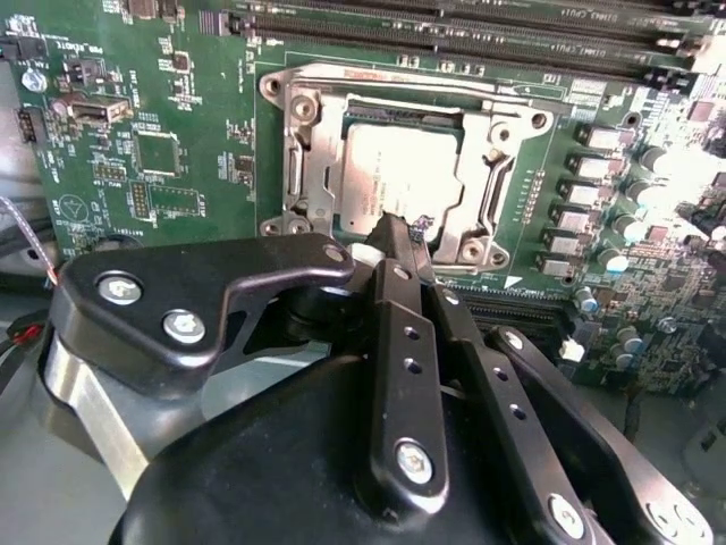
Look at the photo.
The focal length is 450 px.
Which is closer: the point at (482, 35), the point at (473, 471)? point at (473, 471)
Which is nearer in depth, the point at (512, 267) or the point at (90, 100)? point at (90, 100)
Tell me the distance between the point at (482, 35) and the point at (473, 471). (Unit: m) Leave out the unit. 0.130
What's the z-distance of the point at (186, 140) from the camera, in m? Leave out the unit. 0.169
